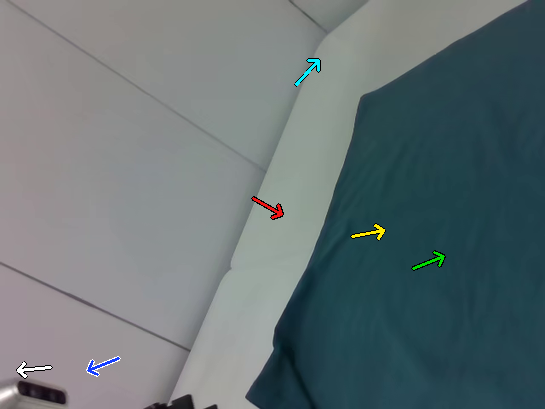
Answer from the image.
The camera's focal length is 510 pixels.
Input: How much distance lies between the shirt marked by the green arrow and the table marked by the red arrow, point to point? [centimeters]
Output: 40.5
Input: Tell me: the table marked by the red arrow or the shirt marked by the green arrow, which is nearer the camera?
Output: shirt
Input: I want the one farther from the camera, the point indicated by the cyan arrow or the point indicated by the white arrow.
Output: point indicated by the cyan arrow
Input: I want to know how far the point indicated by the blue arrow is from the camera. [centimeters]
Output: 82.0
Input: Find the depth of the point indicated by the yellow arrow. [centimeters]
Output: 59.2
